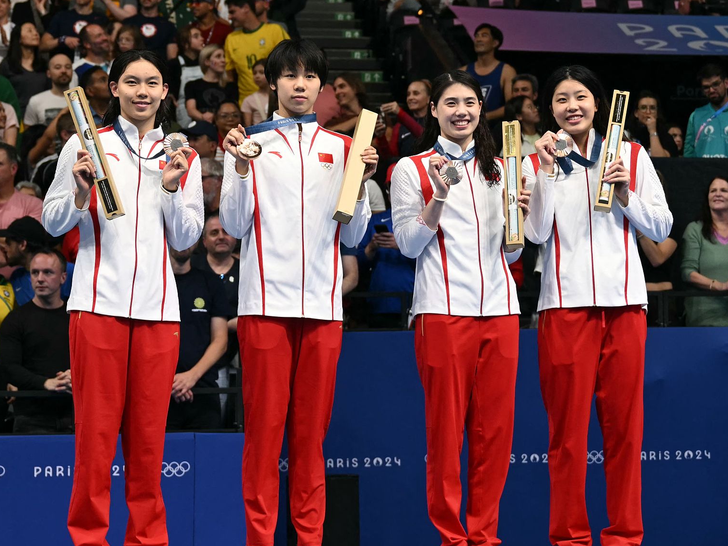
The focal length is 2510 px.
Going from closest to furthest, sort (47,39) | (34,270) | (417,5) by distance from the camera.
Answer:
(34,270), (47,39), (417,5)

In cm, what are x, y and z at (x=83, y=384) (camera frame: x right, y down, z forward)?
(-99, 39, 885)

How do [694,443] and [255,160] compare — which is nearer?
[255,160]

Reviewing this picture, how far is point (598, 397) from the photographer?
999cm

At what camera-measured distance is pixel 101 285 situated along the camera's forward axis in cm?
890

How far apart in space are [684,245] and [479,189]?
4872 millimetres

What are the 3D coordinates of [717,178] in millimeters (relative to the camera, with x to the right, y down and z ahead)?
(2050, -551, 14524)

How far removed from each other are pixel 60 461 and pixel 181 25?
9.43 m

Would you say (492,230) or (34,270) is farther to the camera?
(34,270)

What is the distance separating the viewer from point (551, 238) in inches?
395

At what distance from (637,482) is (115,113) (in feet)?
8.17

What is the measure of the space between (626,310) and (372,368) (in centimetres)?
385

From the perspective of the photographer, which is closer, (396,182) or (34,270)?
(396,182)

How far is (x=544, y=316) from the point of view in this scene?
32.8 feet

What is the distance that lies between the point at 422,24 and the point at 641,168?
10.9 metres

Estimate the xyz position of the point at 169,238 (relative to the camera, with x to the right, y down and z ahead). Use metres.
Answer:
(-0.72, -0.13, 9.33)

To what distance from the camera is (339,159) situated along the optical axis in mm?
9607

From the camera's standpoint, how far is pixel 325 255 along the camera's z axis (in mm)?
9434

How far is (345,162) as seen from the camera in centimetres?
963

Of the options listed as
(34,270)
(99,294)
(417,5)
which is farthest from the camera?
(417,5)

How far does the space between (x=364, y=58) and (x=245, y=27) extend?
3.85m

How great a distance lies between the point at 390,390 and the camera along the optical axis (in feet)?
44.6

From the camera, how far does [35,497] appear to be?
12290 mm
